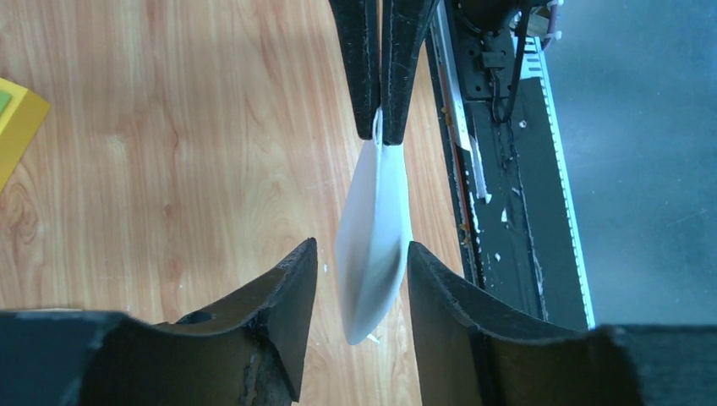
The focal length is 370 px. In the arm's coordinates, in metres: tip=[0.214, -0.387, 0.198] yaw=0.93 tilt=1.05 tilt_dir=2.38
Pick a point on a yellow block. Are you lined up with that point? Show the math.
Yellow block: at (23, 113)
Spot straight below the gripper: (361, 249)
Offset right in the image ≈ -0.218 m
Offset up in the image ≈ 0.096 m
Image right, in the arm's axes = (cos(yaw), sin(yaw)) = (cos(0.93), sin(0.93)) = (0.598, 0.802)
Image up, in the arm's axes = (-sin(yaw), cos(yaw)) = (-0.802, 0.598)
Move = offset right * image right + offset up * image up = -0.218 * (0.598, 0.802) + 0.096 * (-0.802, 0.598) = (-0.207, -0.117) m
Goal = tip + move = (0.214, -0.387) + (-0.207, -0.117) = (0.007, -0.504) m
Distance to move = sqrt((-0.207)^2 + (-0.117)^2) = 0.238 m
Lined up (within 0.02 m)? 0.238 >= 0.02, so no
